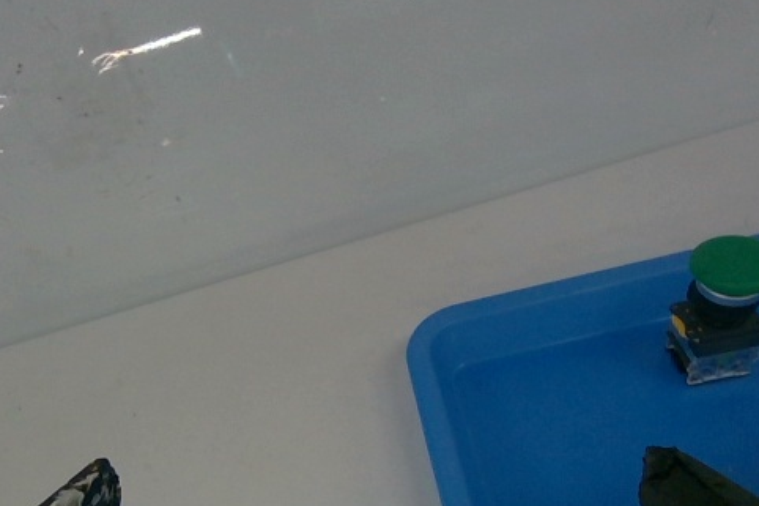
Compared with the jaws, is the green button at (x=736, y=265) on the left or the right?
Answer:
right
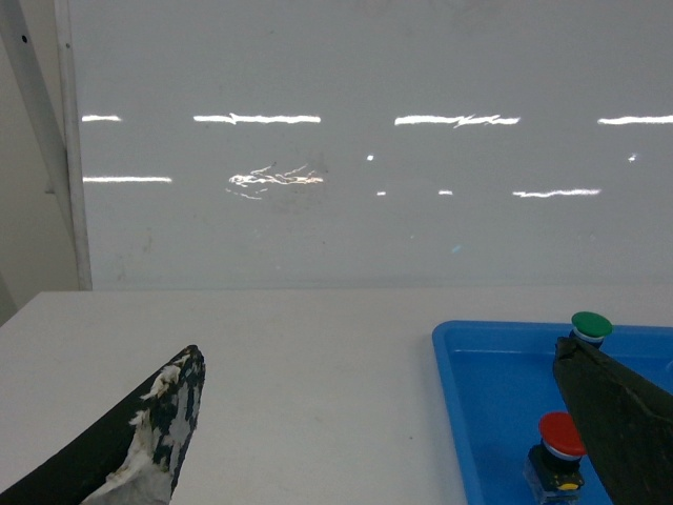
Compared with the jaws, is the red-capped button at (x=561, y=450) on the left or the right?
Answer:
right
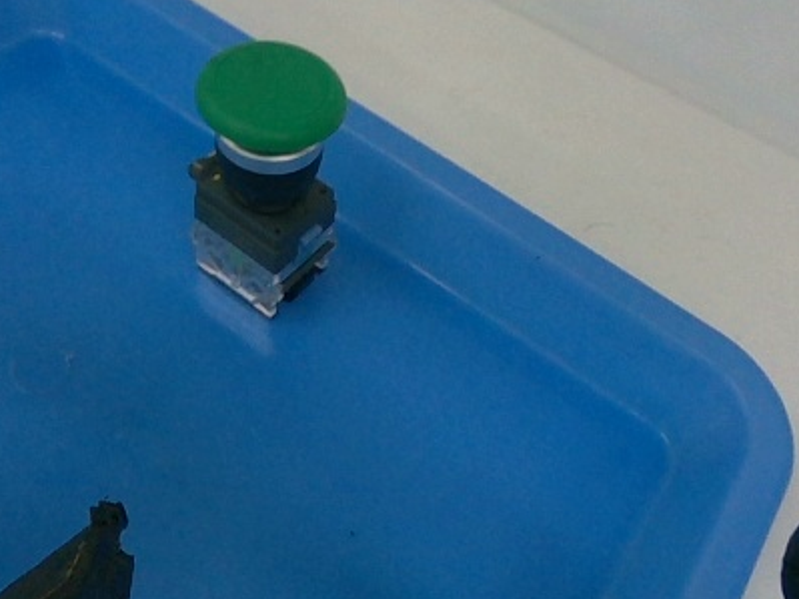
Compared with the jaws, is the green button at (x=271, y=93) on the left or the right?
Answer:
left
